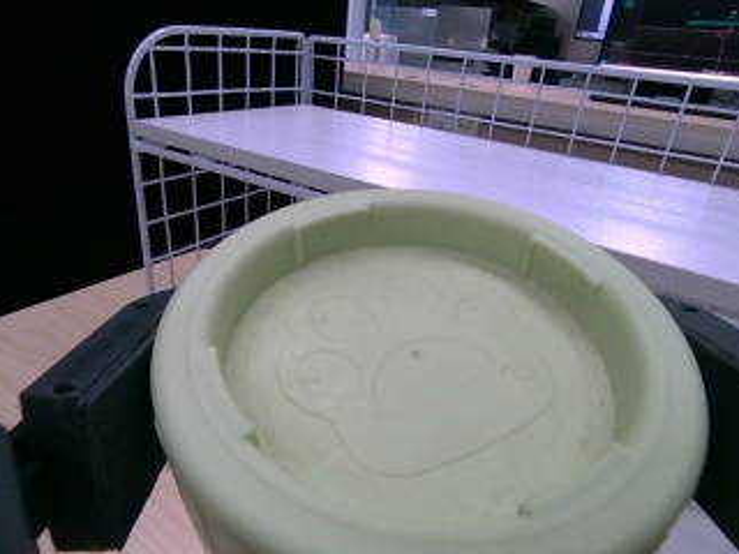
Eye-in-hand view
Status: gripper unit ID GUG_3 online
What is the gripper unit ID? The gripper unit ID is GUG_3.
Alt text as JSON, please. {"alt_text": "A pale green round object with a paw print design held between black gripper fingers, in front of a white wire rack with a shelf."}
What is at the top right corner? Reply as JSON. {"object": "dark computer screen"}
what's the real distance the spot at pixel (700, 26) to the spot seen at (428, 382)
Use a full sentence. The direct distance between the spot at pixel (700, 26) and the spot seen at (428, 382) works out to 1821 mm.
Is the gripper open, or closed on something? The gripper is closed around a round, pale green object.
